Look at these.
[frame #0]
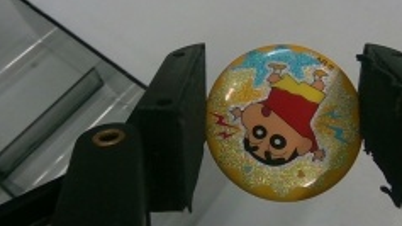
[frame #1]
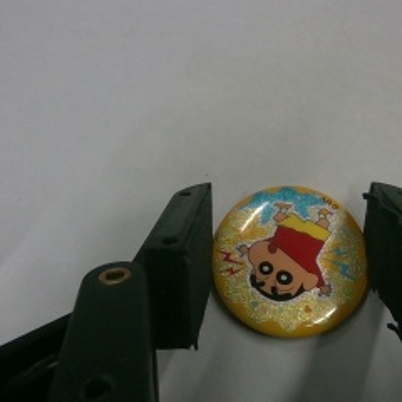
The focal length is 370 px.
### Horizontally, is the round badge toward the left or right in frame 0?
right

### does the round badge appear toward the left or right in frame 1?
right

